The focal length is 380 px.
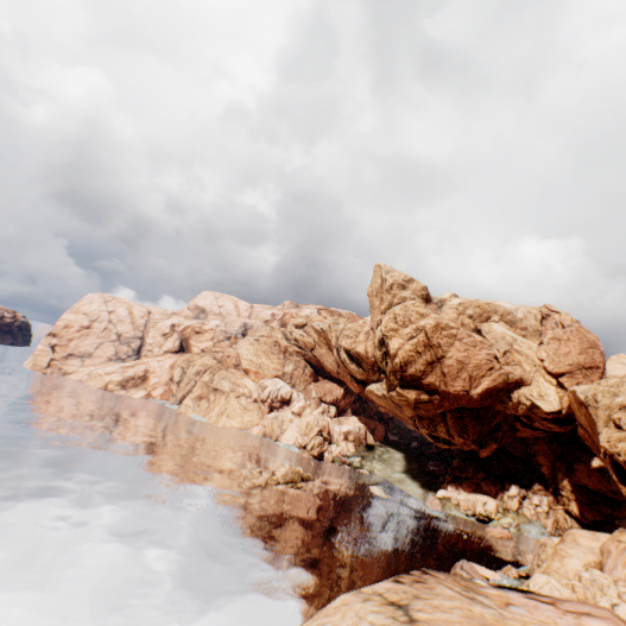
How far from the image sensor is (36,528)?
120ft

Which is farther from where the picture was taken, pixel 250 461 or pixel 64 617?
pixel 250 461

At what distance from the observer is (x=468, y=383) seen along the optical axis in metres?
61.6

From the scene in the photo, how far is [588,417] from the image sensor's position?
2224 inches

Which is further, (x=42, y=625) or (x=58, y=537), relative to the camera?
(x=58, y=537)

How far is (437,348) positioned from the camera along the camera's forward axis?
63157 millimetres

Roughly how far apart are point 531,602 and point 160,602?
101 feet

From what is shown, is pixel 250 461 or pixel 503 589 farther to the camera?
pixel 250 461

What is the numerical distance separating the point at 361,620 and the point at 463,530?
65.5 metres

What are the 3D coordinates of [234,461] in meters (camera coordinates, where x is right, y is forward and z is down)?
(-13.85, 70.45, 26.76)

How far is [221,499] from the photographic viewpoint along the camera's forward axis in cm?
5212

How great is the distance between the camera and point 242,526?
45648mm

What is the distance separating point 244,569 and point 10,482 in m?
28.0

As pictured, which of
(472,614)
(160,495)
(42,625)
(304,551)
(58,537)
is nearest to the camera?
(472,614)

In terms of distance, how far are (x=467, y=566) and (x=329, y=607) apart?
147ft

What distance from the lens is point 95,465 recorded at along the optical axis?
2139 inches

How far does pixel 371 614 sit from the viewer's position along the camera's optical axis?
735 cm

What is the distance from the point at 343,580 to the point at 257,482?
79.4 feet

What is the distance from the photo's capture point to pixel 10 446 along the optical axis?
178 ft

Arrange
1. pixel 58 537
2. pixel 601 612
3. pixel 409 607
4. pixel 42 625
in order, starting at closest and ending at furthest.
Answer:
1. pixel 409 607
2. pixel 601 612
3. pixel 42 625
4. pixel 58 537

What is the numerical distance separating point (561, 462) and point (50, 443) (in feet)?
288

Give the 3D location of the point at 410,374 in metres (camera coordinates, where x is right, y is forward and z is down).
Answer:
(16.84, 64.61, 10.55)

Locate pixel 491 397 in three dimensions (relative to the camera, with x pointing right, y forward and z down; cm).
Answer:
(3033, 6358, 1428)
